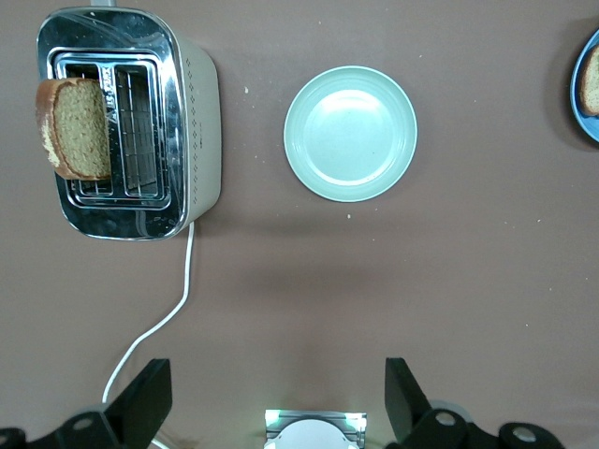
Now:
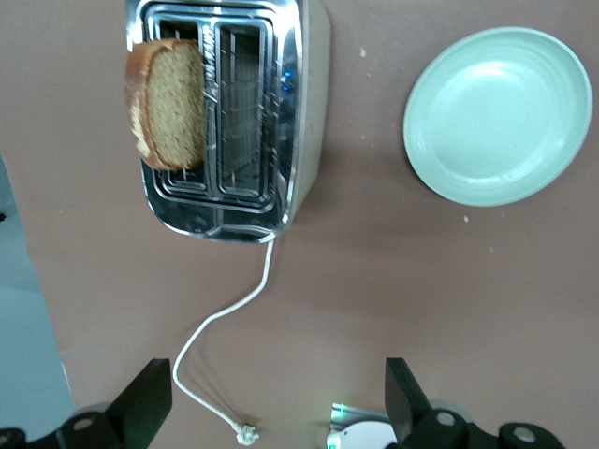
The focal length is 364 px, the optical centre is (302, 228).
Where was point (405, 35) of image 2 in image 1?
[277, 75]
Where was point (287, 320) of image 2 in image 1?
[212, 330]
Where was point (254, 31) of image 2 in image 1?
[143, 70]
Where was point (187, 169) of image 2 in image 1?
[97, 182]
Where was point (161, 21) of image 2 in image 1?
[67, 65]
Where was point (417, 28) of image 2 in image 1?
[285, 69]
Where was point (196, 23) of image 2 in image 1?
[96, 66]
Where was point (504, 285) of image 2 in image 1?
[390, 270]
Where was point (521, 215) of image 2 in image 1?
[391, 208]
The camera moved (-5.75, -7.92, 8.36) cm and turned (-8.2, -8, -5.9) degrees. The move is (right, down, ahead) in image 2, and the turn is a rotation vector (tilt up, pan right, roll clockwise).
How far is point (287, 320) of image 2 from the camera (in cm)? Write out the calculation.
Match in image 1: (212, 330)
Lens distortion: small
With the camera's turn undone = (212, 330) rotated by (8.2, 8, 5.9) degrees = (259, 267)
Disparity in y = 267 − 320 = -53 px
Pixels from centre = 267 − 228 = 39 px
Depth = (focal length × move down − pixels from centre × move ahead) ÷ disparity = (364 × (-7.92) − 39 × 8.36) ÷ (-53) = (-2882.88 − 326.04) ÷ (-53) = -3208.92 ÷ (-53) = 60.5 cm
